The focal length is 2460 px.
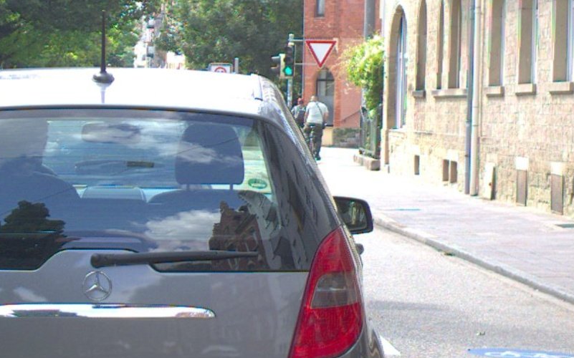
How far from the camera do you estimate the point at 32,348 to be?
7001 millimetres

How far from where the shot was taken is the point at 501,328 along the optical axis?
17.2 metres

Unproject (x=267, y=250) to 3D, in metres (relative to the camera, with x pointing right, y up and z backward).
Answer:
(-0.06, -0.21, -7.18)

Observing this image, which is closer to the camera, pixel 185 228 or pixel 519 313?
pixel 185 228

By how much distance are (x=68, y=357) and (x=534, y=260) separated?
60.6 ft

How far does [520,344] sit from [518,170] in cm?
2383

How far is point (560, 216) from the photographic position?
111 ft

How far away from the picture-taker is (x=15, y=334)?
701cm

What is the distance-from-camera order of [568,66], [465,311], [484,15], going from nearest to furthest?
[465,311]
[568,66]
[484,15]

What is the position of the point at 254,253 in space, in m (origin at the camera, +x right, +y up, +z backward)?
(-0.10, -0.22, -7.50)

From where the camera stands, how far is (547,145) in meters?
37.1

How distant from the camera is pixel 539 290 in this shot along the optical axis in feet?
69.8

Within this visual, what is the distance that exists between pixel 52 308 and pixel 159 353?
34 centimetres

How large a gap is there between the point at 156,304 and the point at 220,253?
54 centimetres

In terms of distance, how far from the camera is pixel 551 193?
36.8 m

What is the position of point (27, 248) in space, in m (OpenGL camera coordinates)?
(-0.78, -0.21, -7.33)

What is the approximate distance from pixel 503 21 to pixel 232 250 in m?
34.9

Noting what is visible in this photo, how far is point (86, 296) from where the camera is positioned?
7.05 m

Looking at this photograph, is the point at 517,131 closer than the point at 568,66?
No

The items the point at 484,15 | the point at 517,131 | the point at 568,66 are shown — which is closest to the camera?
the point at 568,66

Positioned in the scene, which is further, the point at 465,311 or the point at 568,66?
the point at 568,66

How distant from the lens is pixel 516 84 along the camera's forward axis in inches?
1608

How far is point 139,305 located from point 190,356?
22 cm
